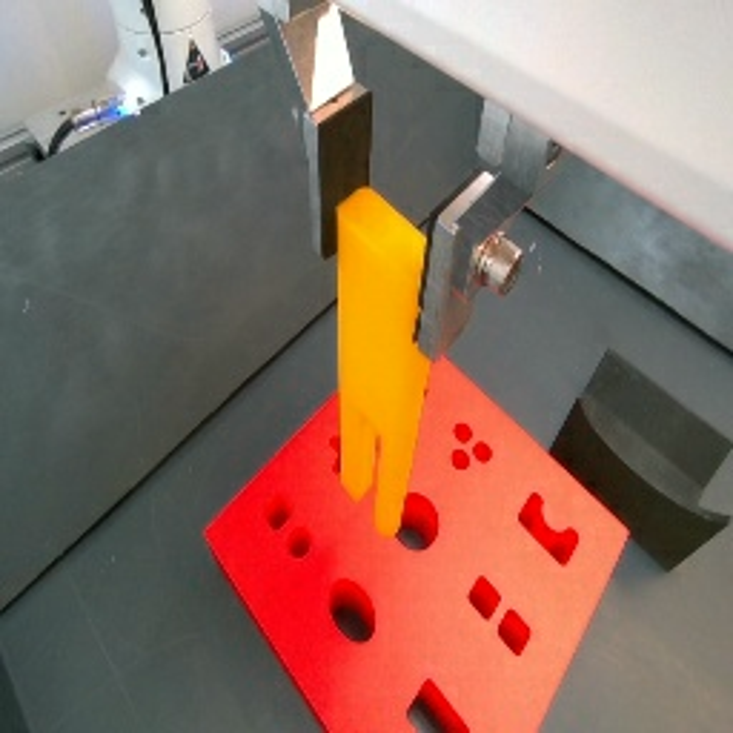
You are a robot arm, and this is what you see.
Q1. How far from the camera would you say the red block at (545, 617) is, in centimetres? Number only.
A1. 30.9

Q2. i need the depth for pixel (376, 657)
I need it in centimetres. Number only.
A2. 29.4

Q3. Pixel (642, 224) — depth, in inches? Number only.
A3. 20.5

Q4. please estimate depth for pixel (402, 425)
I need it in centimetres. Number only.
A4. 18.8

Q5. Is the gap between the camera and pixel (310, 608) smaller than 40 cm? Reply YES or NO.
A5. YES

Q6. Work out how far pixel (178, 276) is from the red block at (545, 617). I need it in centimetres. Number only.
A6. 36.0

